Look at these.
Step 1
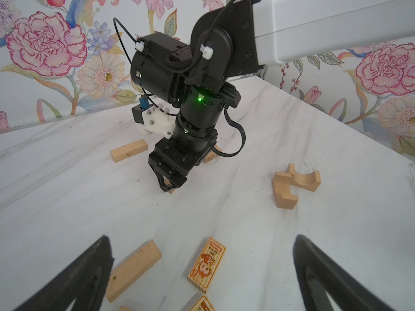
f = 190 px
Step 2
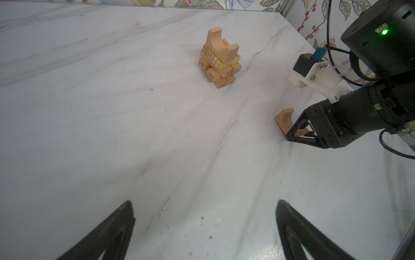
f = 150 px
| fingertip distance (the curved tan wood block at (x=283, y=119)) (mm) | 280 |
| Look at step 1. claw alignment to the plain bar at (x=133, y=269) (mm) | left by 91, down by 166 |
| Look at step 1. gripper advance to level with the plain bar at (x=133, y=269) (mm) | 89 |
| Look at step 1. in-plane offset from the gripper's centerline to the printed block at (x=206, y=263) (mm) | right by 7, down by 170 |
